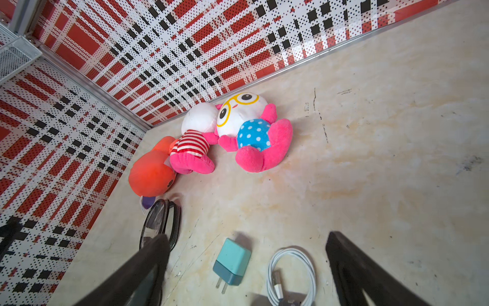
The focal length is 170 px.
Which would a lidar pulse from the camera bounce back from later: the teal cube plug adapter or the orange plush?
The orange plush
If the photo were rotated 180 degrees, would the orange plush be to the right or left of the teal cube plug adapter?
Right
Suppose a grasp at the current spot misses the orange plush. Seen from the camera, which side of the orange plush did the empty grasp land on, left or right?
Right
